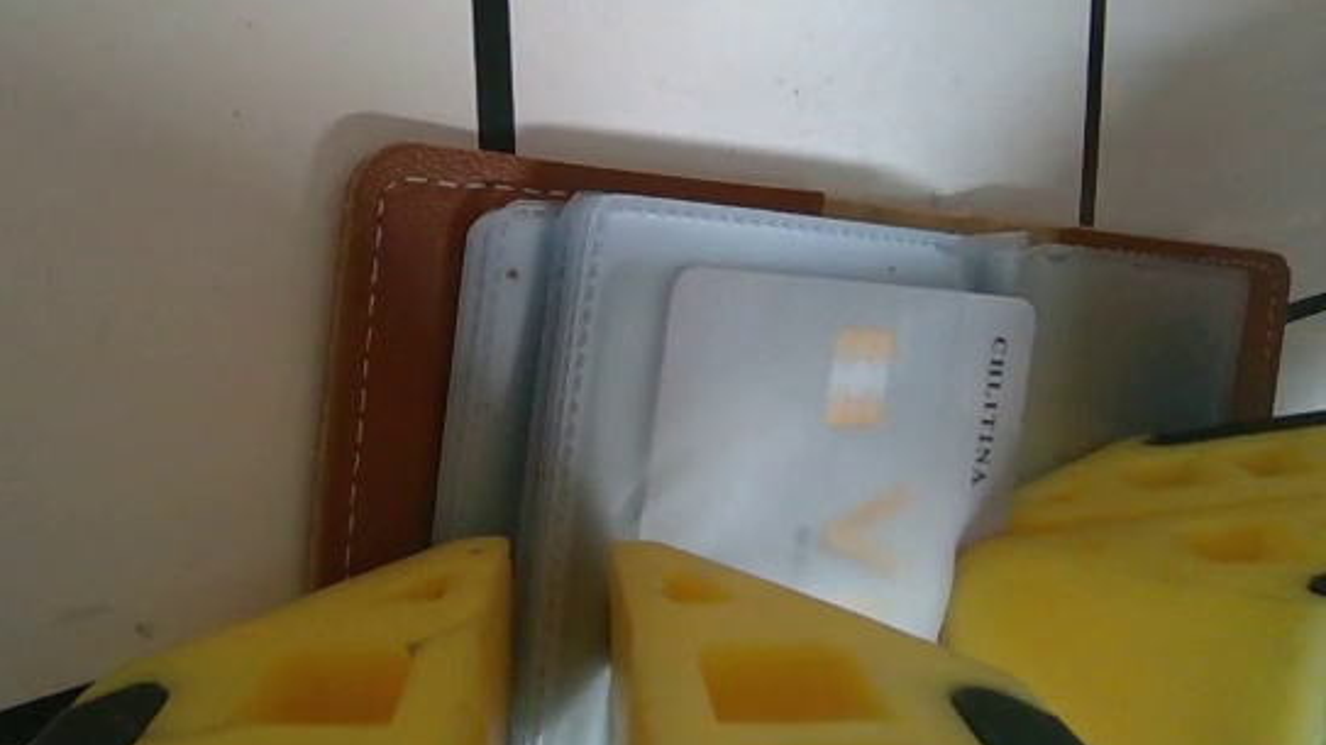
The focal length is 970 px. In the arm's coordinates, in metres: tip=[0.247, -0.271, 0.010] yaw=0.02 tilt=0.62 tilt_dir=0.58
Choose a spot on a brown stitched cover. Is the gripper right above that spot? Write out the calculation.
Brown stitched cover: pixel (387, 352)
Spot straight below the gripper: (554, 584)
Gap right in the image ≈ -0.015 m
Gap up in the image ≈ 0.025 m
Image right, in the arm's axes = (cos(yaw), sin(yaw)) = (cos(0.02), sin(0.02)) = (1.000, 0.020)
Image up, in the arm's axes = (-sin(yaw), cos(yaw)) = (-0.020, 1.000)
Move = gap right × image right + gap up × image up = -0.015 × (1.000, 0.020) + 0.025 × (-0.020, 1.000) = (-0.015, 0.025) m
Target = tip + move = (0.247, -0.271) + (-0.015, 0.025) = (0.232, -0.246) m
Distance to move = √((-0.015)² + 0.025²) = 0.029 m
Lined up (within 0.02 m)? 0.029 ≥ 0.02, so no
